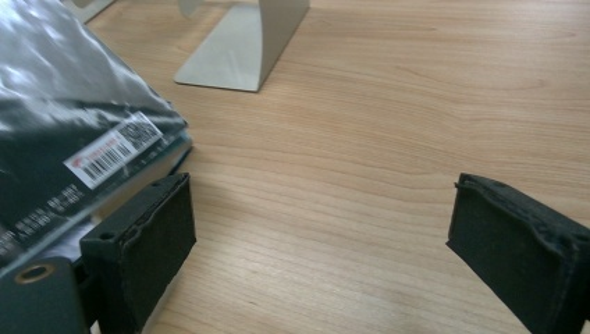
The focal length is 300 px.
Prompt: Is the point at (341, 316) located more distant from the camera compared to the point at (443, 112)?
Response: nope

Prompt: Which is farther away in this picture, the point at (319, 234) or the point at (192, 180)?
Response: the point at (192, 180)

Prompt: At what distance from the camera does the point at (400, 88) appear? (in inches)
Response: 8.5 inches

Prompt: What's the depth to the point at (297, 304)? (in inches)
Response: 5.5 inches

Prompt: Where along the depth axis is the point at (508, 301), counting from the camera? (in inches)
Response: 2.8 inches

